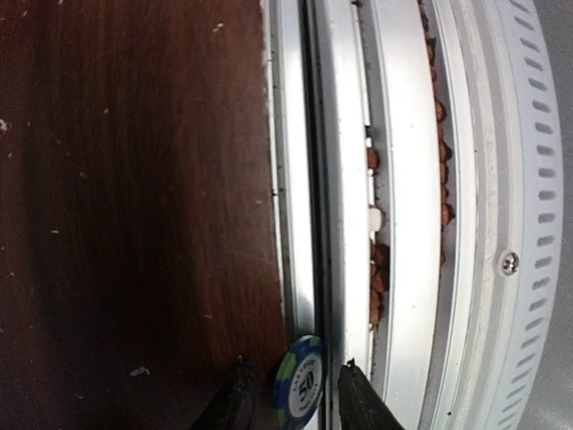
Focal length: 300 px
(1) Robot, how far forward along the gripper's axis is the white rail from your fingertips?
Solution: About 3.2 centimetres
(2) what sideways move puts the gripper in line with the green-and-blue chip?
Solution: 0.2 centimetres right
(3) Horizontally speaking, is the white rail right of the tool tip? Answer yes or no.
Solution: Yes
